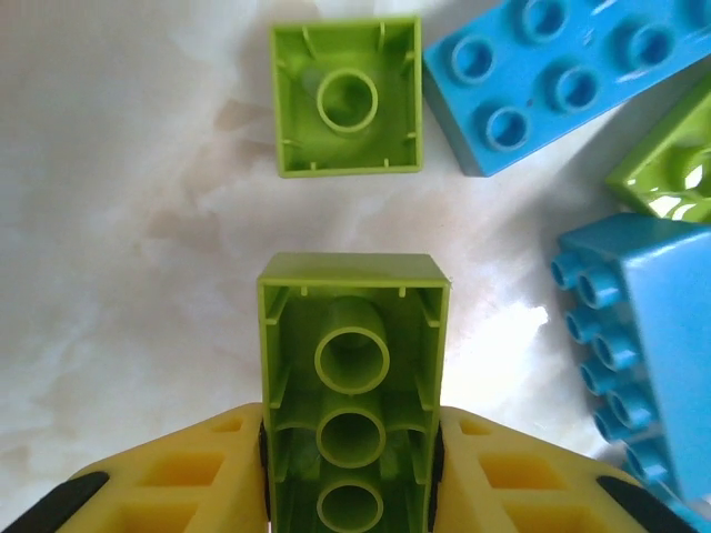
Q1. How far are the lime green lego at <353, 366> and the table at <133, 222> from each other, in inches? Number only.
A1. 3

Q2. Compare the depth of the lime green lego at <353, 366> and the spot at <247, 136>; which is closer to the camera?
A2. lime green lego at <353, 366>

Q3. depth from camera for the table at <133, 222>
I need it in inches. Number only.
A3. 5

